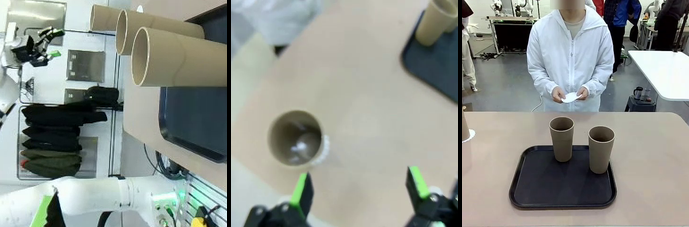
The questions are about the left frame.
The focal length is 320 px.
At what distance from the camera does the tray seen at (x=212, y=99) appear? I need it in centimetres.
Around 55 cm.
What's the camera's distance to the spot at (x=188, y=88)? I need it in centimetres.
Estimated at 65 cm.
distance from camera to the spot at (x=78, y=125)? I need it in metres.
Roughly 4.05 m from the viewpoint.
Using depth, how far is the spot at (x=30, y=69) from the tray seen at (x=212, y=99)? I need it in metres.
The distance is about 3.84 m.
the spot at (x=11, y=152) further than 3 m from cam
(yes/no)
yes
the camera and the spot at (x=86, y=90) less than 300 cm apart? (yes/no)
no
